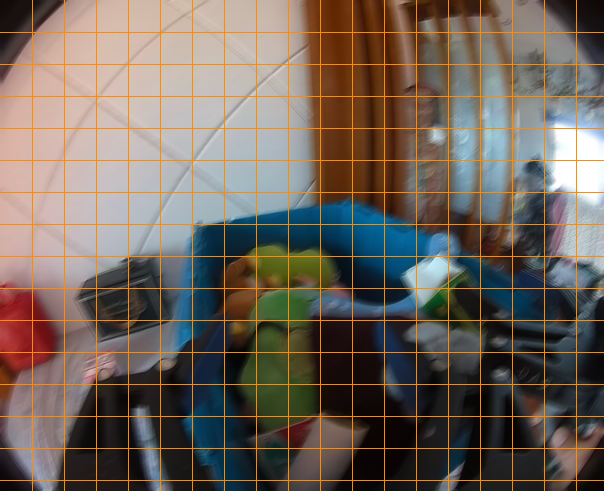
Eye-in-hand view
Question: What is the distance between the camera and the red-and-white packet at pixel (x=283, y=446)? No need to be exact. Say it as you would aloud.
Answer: Fifteen centimetres.

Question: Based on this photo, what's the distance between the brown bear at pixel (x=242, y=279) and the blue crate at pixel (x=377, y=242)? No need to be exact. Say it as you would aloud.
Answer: Thirty centimetres.

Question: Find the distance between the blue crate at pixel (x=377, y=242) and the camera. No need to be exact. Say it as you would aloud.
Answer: Fifty centimetres.

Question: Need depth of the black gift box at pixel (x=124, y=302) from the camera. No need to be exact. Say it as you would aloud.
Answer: Fifty-two centimetres.

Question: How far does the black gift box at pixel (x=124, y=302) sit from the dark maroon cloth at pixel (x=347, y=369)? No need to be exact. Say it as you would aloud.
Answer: Sixty-three centimetres.

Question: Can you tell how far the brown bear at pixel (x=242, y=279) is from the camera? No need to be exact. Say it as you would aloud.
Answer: Thirty-nine centimetres.

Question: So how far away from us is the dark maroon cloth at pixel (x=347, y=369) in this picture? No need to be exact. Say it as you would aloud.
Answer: Twenty-one centimetres.

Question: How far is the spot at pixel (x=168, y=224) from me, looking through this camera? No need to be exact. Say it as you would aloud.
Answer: Sixty-five centimetres.

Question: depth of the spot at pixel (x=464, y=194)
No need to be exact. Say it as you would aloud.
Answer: One hundred fourteen centimetres.

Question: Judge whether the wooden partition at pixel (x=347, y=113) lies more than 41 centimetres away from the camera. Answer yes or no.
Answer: Yes.

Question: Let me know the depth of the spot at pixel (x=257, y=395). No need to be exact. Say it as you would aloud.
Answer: Twenty centimetres.

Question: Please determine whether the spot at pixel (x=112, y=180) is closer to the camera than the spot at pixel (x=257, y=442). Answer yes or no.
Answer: No.

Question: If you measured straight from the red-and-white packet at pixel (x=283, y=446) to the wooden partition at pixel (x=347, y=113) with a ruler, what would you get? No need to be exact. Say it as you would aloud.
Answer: Ninety-one centimetres.

